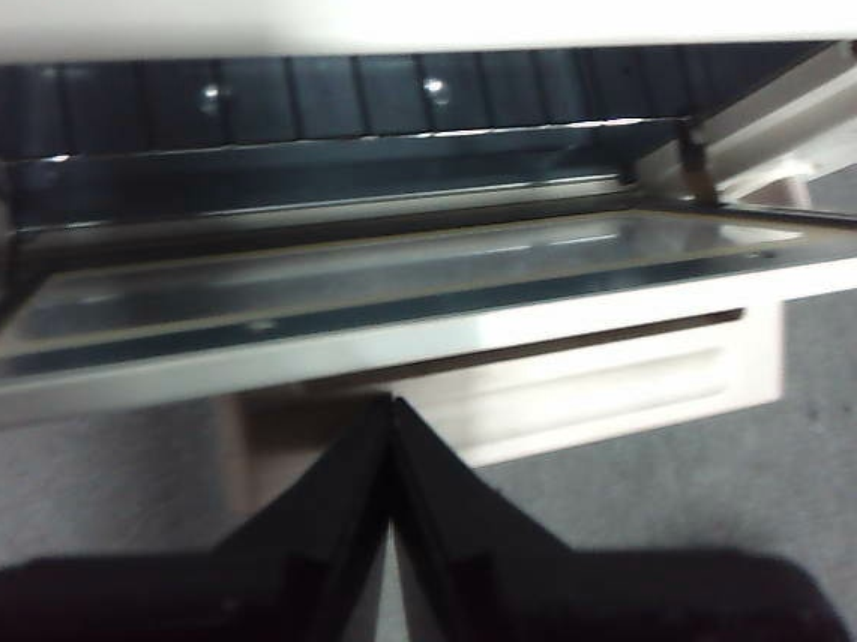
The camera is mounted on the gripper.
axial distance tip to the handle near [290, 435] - 0.04 m
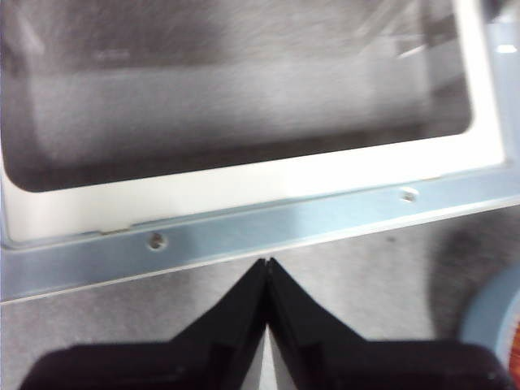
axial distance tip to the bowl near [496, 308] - 0.06 m
